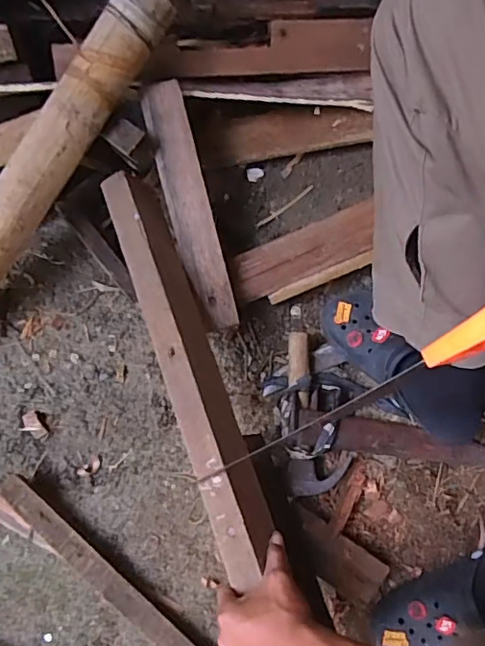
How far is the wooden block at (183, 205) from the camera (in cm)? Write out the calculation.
Opposite edges: (157, 83), (220, 330)
True size ≈ 32.3 cm
Apparent size = √((220 − 157)² + (330 − 83)²) = 255 px
Focal length ≈ 540 px
Distance = focal length × true size / apparent size = 540 × 32.3 / 255 = 68.4 cm
